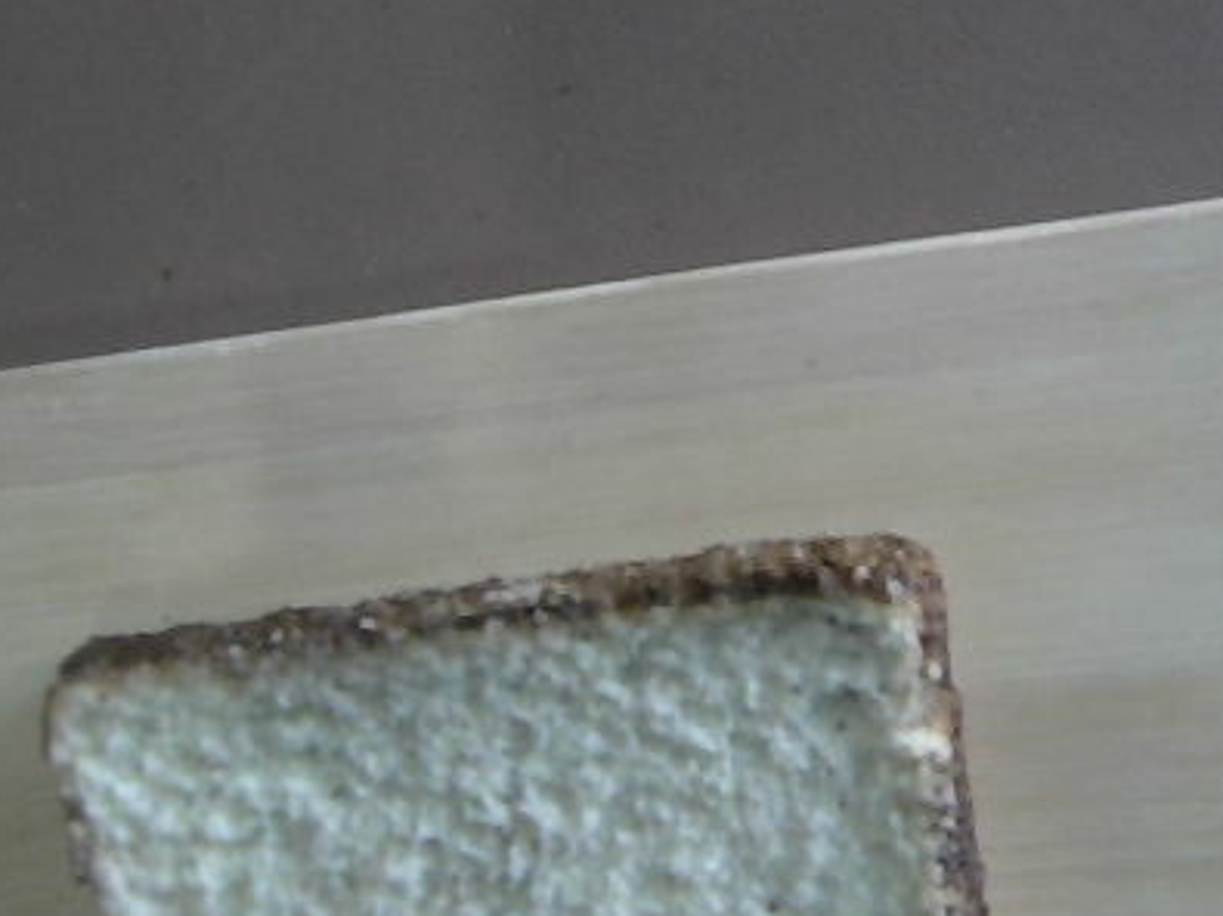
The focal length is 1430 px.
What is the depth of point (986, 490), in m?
0.175
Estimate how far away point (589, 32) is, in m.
0.199
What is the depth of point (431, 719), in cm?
16.9
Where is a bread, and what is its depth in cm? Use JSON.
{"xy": [654, 775], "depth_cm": 16.6}
